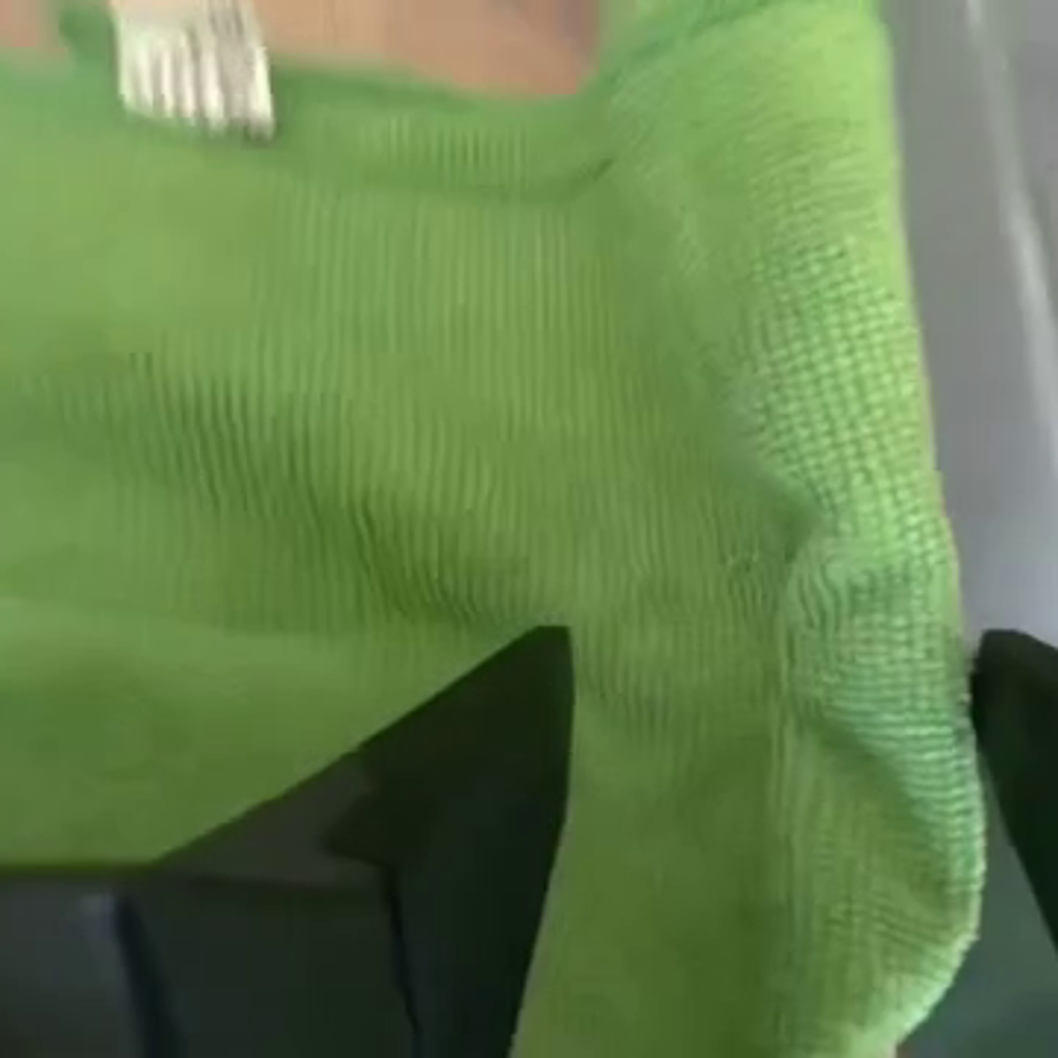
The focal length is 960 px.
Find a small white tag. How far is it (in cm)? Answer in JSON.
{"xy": [195, 72], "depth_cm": 14.9}
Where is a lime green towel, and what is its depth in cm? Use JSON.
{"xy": [221, 421], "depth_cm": 13.9}
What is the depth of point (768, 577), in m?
0.13
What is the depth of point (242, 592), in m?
0.14
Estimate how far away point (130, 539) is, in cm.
14.0
